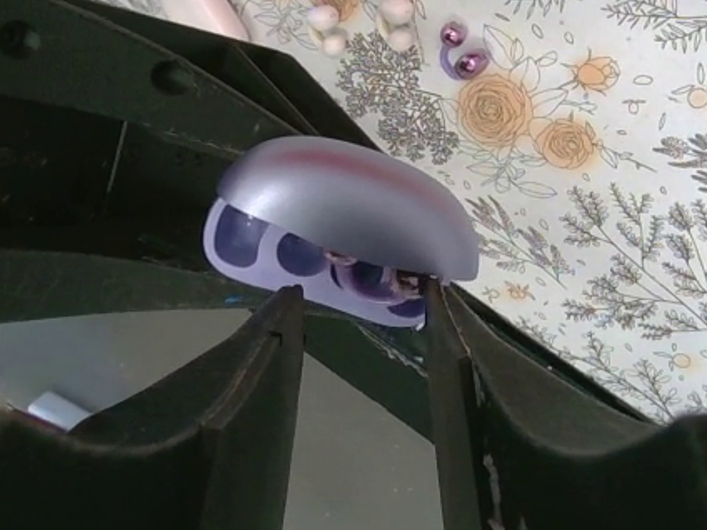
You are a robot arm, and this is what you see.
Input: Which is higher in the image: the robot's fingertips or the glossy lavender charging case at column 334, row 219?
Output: The glossy lavender charging case at column 334, row 219
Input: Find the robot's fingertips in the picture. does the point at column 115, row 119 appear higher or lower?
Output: Higher
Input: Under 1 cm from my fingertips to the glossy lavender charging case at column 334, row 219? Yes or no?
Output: No
